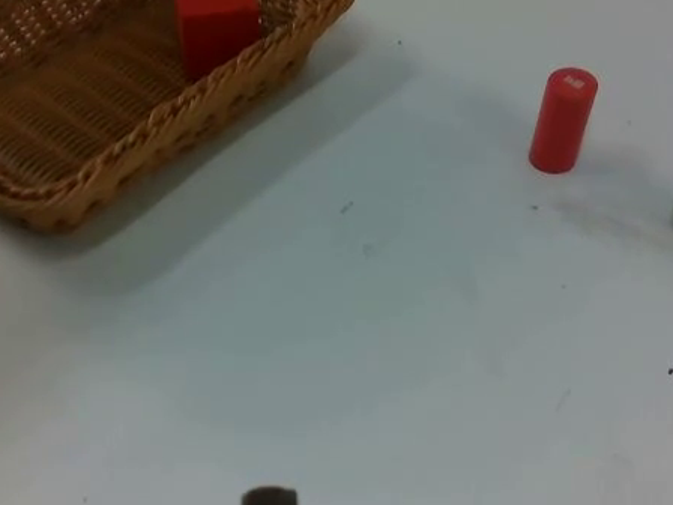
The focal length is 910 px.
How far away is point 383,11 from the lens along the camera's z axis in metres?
0.705

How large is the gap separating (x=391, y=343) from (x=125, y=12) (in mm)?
342

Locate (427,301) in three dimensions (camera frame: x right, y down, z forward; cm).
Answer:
(5.0, 2.7, 50.7)

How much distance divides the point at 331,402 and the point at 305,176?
0.171 meters

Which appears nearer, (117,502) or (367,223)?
(117,502)

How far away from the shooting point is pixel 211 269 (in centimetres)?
52.0

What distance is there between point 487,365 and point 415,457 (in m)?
0.069

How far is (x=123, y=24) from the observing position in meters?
0.663

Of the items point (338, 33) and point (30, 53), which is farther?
point (338, 33)

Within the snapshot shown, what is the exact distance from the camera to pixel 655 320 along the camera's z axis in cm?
50.2

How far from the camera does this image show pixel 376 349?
48.3cm

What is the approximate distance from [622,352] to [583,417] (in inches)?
1.91

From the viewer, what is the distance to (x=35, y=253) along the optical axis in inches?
20.72

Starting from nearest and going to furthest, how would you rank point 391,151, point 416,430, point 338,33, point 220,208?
point 416,430 → point 220,208 → point 391,151 → point 338,33

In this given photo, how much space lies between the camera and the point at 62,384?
0.463 m

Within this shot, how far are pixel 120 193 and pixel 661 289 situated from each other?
314 mm

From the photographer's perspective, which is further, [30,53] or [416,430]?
[30,53]

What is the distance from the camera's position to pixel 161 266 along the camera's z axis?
521 mm

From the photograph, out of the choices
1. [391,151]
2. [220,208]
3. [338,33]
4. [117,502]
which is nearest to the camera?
[117,502]

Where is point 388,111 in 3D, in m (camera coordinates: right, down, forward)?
(0.034, -0.094, 0.623)

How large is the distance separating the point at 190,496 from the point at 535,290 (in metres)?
0.222

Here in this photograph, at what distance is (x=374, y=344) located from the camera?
486mm

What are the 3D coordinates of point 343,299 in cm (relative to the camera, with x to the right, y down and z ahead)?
(0.4, 2.6, 50.7)
